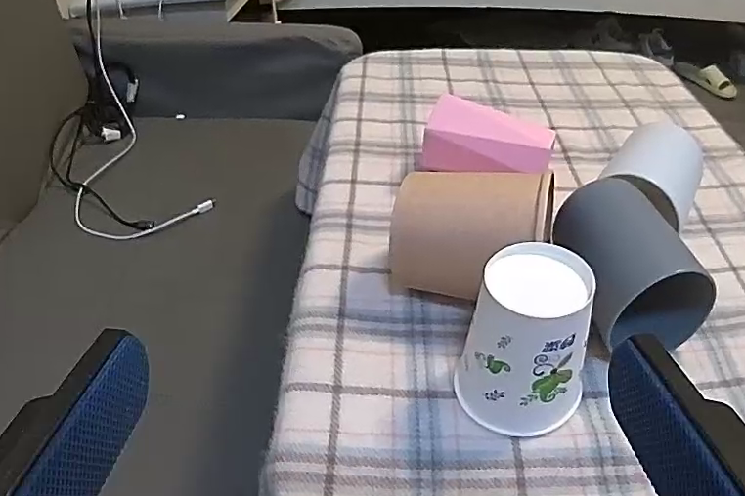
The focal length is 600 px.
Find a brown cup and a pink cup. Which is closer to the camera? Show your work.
Brown cup: at (468, 230), depth ≈ 32.7 cm
Pink cup: at (483, 138), depth ≈ 44.9 cm
Comparison: 32.7 < 44.9
Answer: brown cup
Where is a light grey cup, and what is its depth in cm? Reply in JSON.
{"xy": [659, 167], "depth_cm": 37.1}
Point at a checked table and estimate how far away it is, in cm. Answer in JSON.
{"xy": [498, 479], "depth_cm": 26.3}
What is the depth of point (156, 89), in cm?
103.5
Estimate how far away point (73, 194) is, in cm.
83.9
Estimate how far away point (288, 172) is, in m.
0.879
